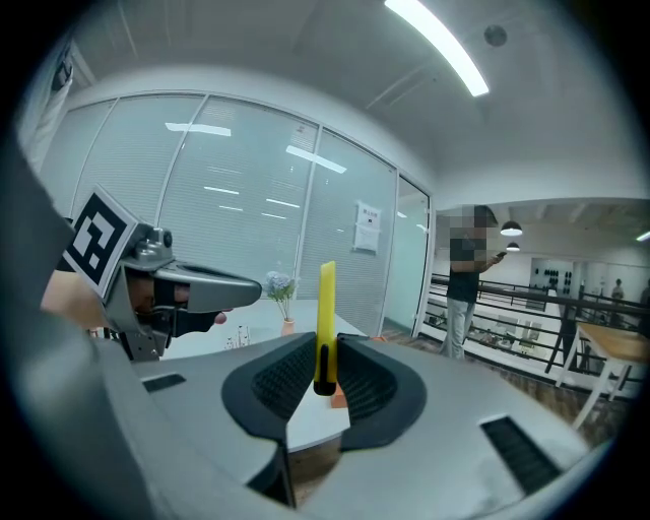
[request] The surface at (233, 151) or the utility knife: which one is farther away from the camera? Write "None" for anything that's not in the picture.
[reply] The surface at (233, 151)
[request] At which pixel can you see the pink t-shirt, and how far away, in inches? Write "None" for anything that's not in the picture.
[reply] None
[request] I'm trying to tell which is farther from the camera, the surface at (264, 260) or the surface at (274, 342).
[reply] The surface at (264, 260)
